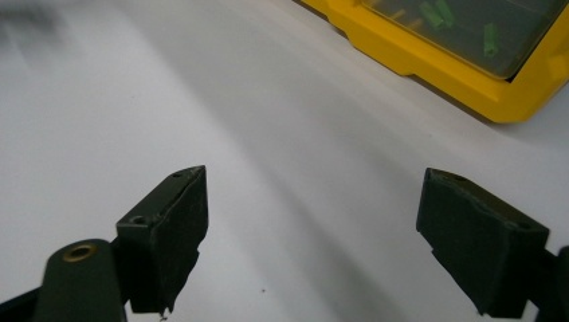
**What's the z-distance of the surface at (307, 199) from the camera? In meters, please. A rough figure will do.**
The depth is 0.17 meters.

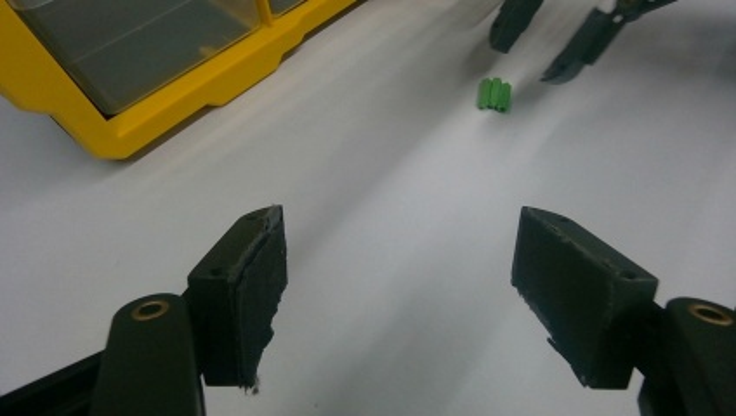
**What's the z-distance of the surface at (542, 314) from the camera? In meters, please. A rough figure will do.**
The depth is 0.09 meters.

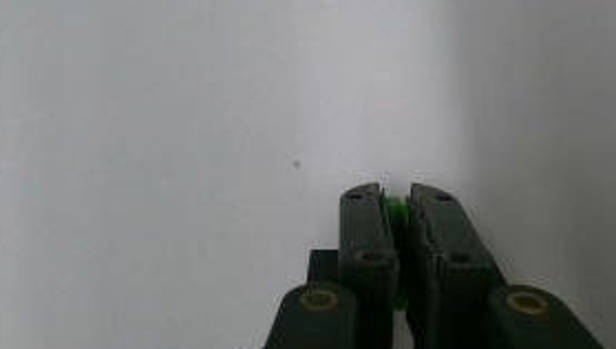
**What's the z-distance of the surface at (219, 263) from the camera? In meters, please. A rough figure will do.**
The depth is 0.12 meters.

